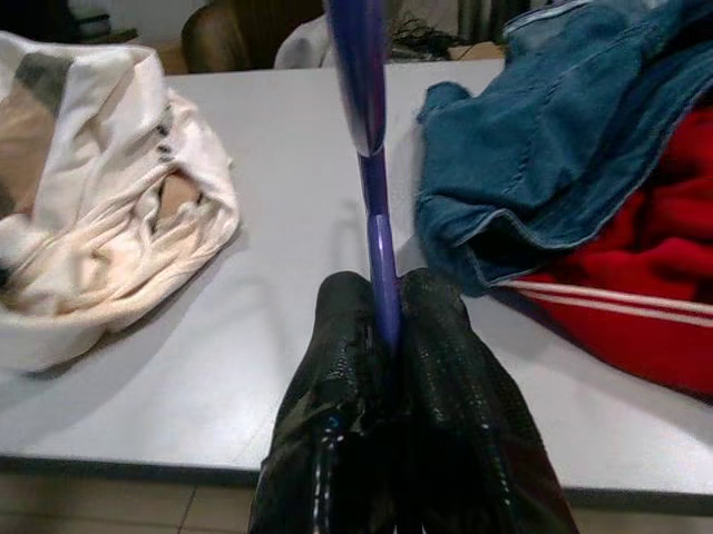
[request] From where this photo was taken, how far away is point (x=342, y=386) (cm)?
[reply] It's roughly 6.1 centimetres from the lens.
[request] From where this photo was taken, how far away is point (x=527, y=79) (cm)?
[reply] Close to 35.9 centimetres.
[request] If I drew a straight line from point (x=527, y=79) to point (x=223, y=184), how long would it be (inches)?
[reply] I'd say 9.9 inches.
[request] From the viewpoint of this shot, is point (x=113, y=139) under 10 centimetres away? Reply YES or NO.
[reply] NO.
